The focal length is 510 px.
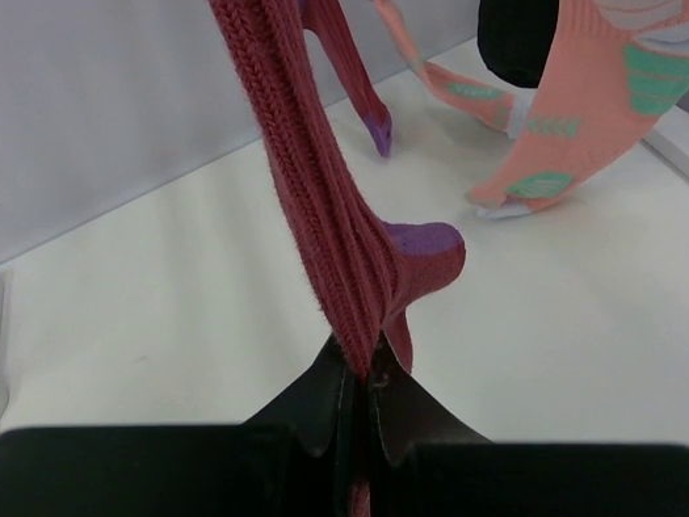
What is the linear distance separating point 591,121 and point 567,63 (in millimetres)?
45

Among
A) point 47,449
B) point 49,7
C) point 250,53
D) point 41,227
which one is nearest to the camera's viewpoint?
point 47,449

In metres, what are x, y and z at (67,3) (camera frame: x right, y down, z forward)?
(-0.262, -0.242, 0.493)

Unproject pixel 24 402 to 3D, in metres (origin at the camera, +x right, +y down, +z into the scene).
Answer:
(-0.277, 0.124, 0.442)

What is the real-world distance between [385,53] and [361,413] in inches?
23.76

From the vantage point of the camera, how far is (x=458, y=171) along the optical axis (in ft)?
1.579

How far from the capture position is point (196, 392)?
0.396 meters

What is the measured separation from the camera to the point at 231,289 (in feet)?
1.518

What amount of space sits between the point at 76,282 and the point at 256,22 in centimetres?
52.9

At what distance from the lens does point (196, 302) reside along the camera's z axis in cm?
46.4

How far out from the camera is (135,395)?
412 millimetres

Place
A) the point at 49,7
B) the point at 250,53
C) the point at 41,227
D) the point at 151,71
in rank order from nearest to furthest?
the point at 250,53, the point at 49,7, the point at 151,71, the point at 41,227

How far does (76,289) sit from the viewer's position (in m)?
0.527

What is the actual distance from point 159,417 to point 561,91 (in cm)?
35.8

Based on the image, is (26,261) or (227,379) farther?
(26,261)

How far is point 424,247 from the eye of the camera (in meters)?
0.154

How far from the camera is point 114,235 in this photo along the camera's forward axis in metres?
0.574

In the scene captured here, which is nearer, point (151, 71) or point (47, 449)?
point (47, 449)

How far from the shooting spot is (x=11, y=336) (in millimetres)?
507

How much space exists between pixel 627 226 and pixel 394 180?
20.9cm

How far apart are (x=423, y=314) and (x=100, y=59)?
0.421m

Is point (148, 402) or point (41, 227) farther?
point (41, 227)

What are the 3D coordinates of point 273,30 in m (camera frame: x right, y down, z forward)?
(-0.011, -0.037, 0.084)
